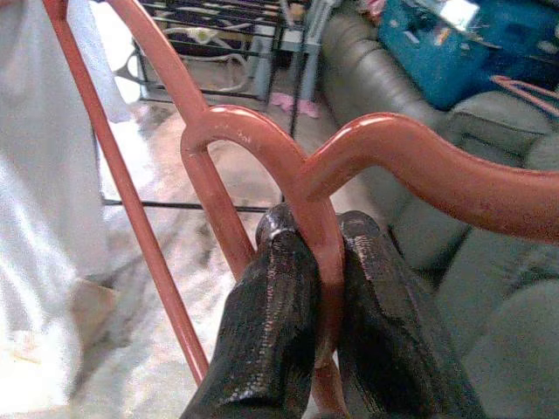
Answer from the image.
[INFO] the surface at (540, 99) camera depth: 73 cm
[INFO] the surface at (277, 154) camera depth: 7 cm
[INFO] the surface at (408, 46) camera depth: 104 cm
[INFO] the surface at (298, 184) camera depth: 7 cm
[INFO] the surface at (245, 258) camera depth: 9 cm
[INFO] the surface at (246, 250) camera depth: 9 cm
